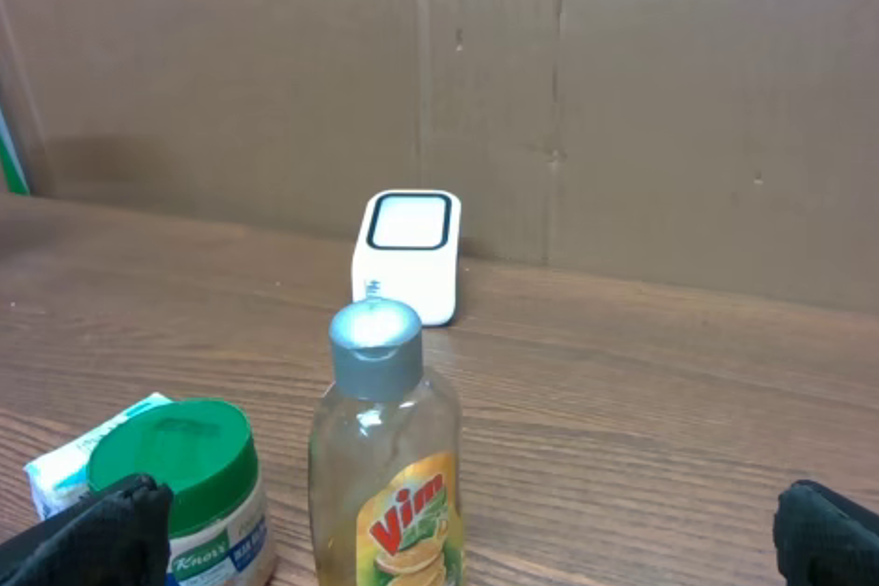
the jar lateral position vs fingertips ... left 133 mm
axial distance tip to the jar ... 138 mm
